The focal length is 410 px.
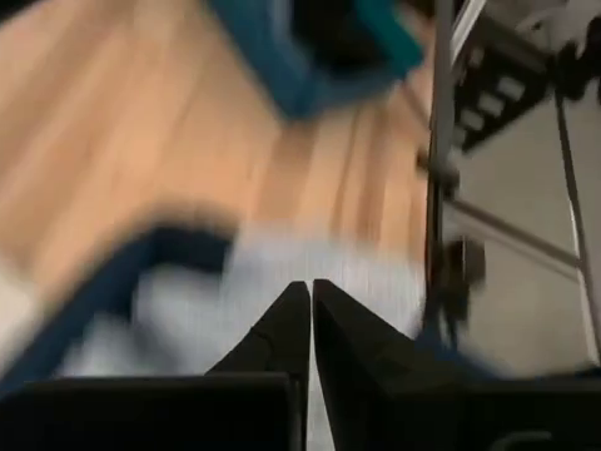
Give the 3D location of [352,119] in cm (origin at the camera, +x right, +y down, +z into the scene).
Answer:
(6.0, -12.3, 47.6)

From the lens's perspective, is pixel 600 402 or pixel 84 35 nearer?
pixel 600 402

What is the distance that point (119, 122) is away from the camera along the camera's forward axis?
344 mm

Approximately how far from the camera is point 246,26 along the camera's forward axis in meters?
0.405

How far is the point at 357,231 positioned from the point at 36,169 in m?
0.287

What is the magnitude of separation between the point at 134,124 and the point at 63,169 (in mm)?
74

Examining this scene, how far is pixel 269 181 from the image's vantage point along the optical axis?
0.390 meters

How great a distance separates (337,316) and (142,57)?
386mm

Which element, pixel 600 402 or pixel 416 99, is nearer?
pixel 600 402

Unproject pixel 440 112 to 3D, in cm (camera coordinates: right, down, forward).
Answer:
(16.8, -13.7, 50.0)

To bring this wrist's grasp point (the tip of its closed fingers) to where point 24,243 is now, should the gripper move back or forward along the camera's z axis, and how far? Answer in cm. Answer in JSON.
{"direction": "forward", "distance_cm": 16.4}

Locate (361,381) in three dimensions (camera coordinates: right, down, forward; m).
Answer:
(0.010, 0.025, 0.066)

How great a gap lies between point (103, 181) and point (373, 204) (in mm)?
264

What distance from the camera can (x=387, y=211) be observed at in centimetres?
44.1

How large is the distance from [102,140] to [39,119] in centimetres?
4.9

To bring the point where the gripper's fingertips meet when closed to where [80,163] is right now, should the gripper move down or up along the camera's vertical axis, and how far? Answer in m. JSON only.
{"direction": "up", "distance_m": 0.070}

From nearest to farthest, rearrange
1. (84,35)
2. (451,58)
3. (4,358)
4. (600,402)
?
(600,402), (4,358), (84,35), (451,58)

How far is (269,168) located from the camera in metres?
0.396

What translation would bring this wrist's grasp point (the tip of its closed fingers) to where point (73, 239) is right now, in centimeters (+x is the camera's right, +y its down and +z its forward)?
(-17.2, -1.0, 17.9)

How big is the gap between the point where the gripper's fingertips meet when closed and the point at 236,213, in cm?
25.9

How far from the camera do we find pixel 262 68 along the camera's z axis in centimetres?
41.3

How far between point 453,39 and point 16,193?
1.650 ft

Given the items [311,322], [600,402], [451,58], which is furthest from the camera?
[451,58]

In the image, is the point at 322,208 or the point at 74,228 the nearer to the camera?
the point at 74,228

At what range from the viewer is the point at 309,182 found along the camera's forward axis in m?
0.411

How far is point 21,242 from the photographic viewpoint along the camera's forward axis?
27.3 cm

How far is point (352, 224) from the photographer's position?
41.2 cm
